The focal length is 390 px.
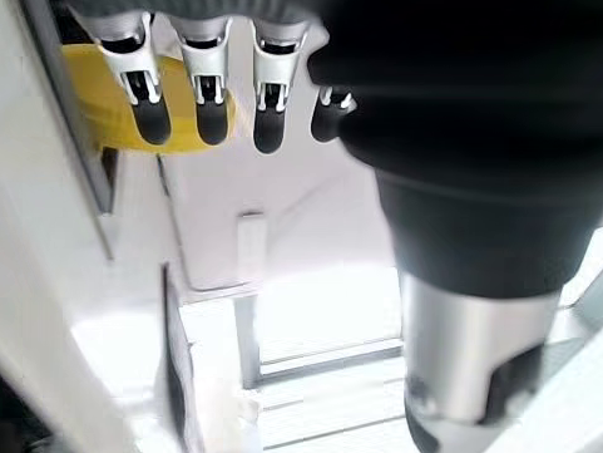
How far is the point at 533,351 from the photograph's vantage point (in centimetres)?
6.9

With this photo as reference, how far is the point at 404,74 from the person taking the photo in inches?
2.13

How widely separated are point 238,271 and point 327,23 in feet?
3.179

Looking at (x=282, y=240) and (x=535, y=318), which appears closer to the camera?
(x=535, y=318)

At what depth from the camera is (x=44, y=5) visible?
0.150m

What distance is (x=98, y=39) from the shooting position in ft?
0.329

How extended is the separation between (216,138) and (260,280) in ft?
2.888

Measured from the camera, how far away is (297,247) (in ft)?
3.305

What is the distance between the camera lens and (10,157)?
0.117 metres

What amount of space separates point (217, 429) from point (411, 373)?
3.351 feet

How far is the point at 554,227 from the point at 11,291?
166mm

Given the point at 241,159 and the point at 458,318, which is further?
the point at 241,159

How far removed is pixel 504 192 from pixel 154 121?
126 mm

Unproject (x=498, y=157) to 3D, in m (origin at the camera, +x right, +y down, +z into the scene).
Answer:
(0.025, -0.009, 0.052)

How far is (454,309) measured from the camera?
65 mm

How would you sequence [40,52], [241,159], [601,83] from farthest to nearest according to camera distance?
[241,159] > [40,52] > [601,83]

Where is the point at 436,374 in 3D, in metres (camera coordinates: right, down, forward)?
(0.024, 0.027, 0.074)

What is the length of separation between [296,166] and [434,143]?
0.792 meters

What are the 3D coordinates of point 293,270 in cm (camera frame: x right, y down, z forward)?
(-2.4, 12.0, 106.0)

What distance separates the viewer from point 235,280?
1020 mm

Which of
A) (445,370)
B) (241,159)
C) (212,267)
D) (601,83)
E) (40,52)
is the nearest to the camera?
(601,83)

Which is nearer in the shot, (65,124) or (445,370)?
(445,370)

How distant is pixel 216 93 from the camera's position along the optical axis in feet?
0.467
